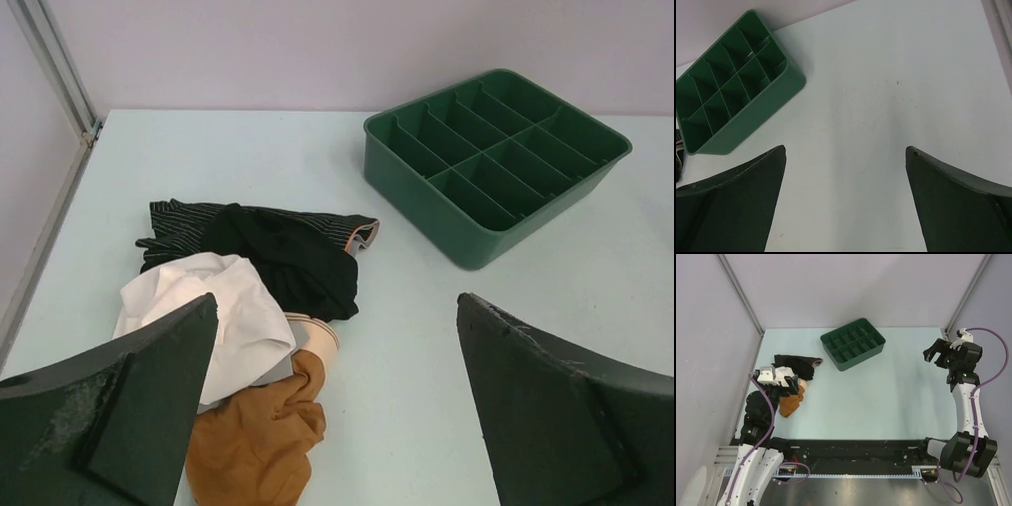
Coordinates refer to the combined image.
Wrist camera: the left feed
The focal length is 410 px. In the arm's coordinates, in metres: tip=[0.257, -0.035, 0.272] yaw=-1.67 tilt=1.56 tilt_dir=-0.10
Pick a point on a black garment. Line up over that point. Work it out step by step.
Black garment: at (295, 253)
Spot straight below the gripper: (319, 459)
Gap right in the picture ≈ -0.031 m
Gap up in the picture ≈ 0.179 m
Picture right, in the arm's axes = (cos(yaw), sin(yaw)) = (cos(-1.67), sin(-1.67)) = (-0.099, -0.995)
Picture up, in the arm's axes = (-sin(yaw), cos(yaw)) = (0.995, -0.099)
Move = gap right * picture right + gap up * picture up = -0.031 * (-0.099, -0.995) + 0.179 * (0.995, -0.099) = (0.181, 0.013) m
New position = tip + move = (0.257, -0.035) + (0.181, 0.013) = (0.438, -0.022) m
Distance to move = sqrt(0.181^2 + 0.013^2) = 0.181 m
Lined up to begin with (within 0.02 m)? 0.181 >= 0.02, so no
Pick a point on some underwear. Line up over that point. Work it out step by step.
Underwear: at (249, 327)
Spot straight below the gripper: (319, 459)
Gap right in the picture ≈ -0.064 m
Gap up in the picture ≈ 0.087 m
Picture right, in the arm's axes = (cos(yaw), sin(yaw)) = (cos(-1.67), sin(-1.67)) = (-0.099, -0.995)
Picture up, in the arm's axes = (-sin(yaw), cos(yaw)) = (0.995, -0.099)
Move = gap right * picture right + gap up * picture up = -0.064 * (-0.099, -0.995) + 0.087 * (0.995, -0.099) = (0.093, 0.055) m
New position = tip + move = (0.257, -0.035) + (0.093, 0.055) = (0.350, 0.020) m
Distance to move = sqrt(0.093^2 + 0.055^2) = 0.108 m
Lined up to begin with (within 0.02 m)? 0.108 >= 0.02, so no
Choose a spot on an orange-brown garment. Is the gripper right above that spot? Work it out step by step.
Orange-brown garment: at (258, 442)
Spot straight below the gripper: (319, 459)
Gap right in the picture ≈ -0.050 m
Gap up in the picture ≈ 0.004 m
Picture right, in the arm's axes = (cos(yaw), sin(yaw)) = (cos(-1.67), sin(-1.67)) = (-0.099, -0.995)
Picture up, in the arm's axes = (-sin(yaw), cos(yaw)) = (0.995, -0.099)
Move = gap right * picture right + gap up * picture up = -0.050 * (-0.099, -0.995) + 0.004 * (0.995, -0.099) = (0.009, 0.049) m
New position = tip + move = (0.257, -0.035) + (0.009, 0.049) = (0.266, 0.014) m
Distance to move = sqrt(0.009^2 + 0.049^2) = 0.050 m
Lined up (within 0.02 m)? 0.050 >= 0.02, so no
